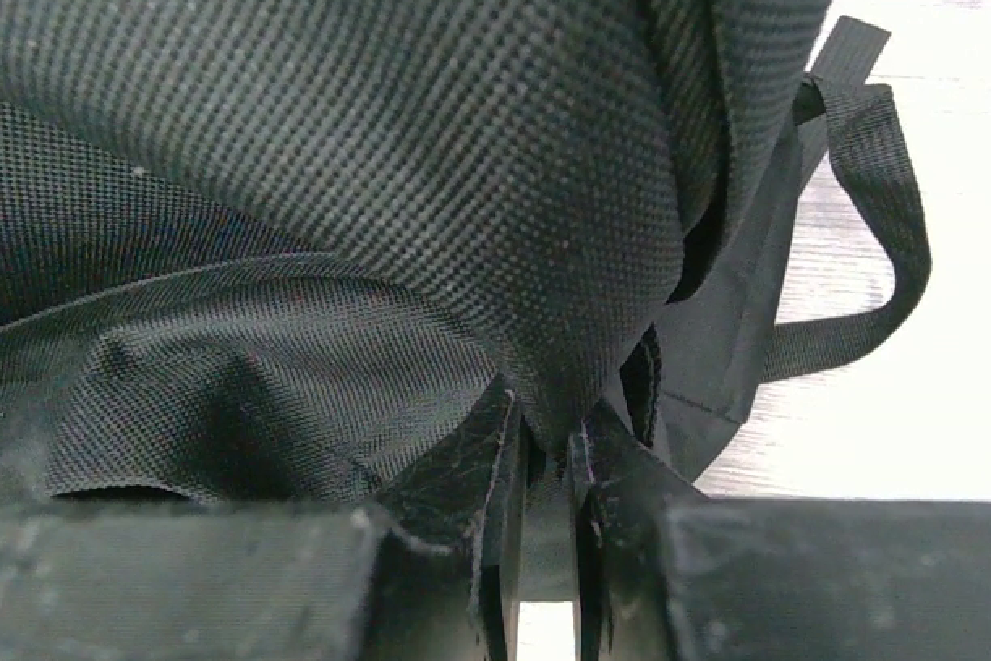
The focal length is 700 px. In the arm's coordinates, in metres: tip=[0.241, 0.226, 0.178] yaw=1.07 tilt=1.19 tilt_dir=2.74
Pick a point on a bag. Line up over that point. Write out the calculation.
Bag: pixel (311, 172)
Spot straight below the gripper: (546, 391)
Gap right in the picture ≈ -0.005 m
Gap up in the picture ≈ 0.010 m
Picture right, in the arm's axes = (cos(yaw), sin(yaw)) = (cos(1.07), sin(1.07)) = (0.480, 0.877)
Picture up, in the arm's axes = (-sin(yaw), cos(yaw)) = (-0.877, 0.480)
Move = gap right × picture right + gap up × picture up = -0.005 × (0.480, 0.877) + 0.010 × (-0.877, 0.480) = (-0.011, 0.000) m
Target = tip + move = (0.241, 0.226) + (-0.011, 0.000) = (0.230, 0.226) m
Distance to move = √((-0.011)² + 0.000²) = 0.011 m
Already lined up (within 0.02 m)? 0.011 < 0.02, so yes
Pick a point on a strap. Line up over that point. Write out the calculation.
Strap: pixel (812, 345)
Spot straight below the gripper: (546, 391)
Gap right in the picture ≈ 0.074 m
Gap up in the picture ≈ 0.045 m
Picture right, in the arm's axes = (cos(yaw), sin(yaw)) = (cos(1.07), sin(1.07)) = (0.480, 0.877)
Picture up, in the arm's axes = (-sin(yaw), cos(yaw)) = (-0.877, 0.480)
Move = gap right × picture right + gap up × picture up = 0.074 × (0.480, 0.877) + 0.045 × (-0.877, 0.480) = (-0.004, 0.086) m
Target = tip + move = (0.241, 0.226) + (-0.004, 0.086) = (0.237, 0.312) m
Distance to move = √((-0.004)² + 0.086²) = 0.086 m
Already lined up (within 0.02 m)? 0.086 ≥ 0.02, so no
